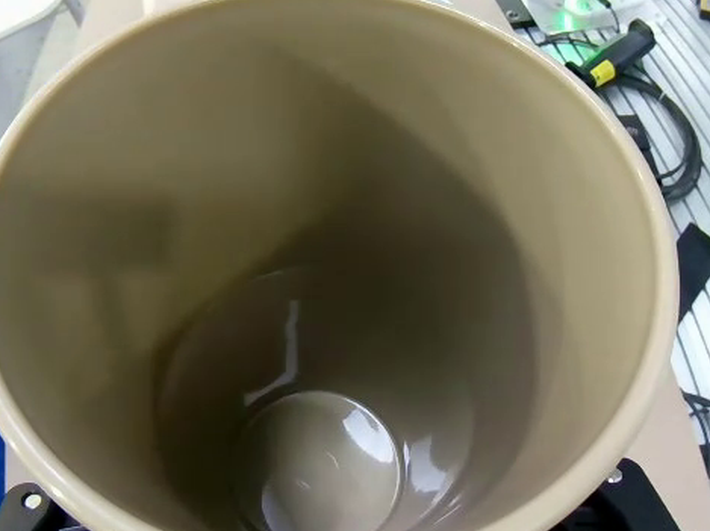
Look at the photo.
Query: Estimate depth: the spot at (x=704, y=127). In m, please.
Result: Around 0.659 metres
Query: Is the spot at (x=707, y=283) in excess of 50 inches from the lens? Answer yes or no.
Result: No
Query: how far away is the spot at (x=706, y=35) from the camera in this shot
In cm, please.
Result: Around 74.5 centimetres
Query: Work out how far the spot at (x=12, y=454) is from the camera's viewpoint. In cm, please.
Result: Around 42.9 centimetres
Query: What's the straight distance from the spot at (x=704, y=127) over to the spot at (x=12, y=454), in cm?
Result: Around 93.4 centimetres
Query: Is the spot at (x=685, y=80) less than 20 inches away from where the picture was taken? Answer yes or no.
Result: No
